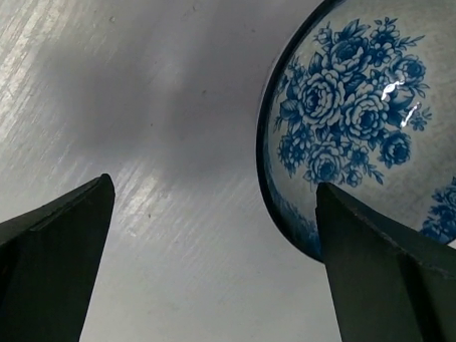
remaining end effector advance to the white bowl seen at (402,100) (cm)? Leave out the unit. 5.4
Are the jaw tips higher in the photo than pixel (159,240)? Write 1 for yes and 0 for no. 1
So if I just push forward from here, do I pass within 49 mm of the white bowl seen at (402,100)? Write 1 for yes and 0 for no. 0
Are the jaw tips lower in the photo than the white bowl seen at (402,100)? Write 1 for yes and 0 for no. 1
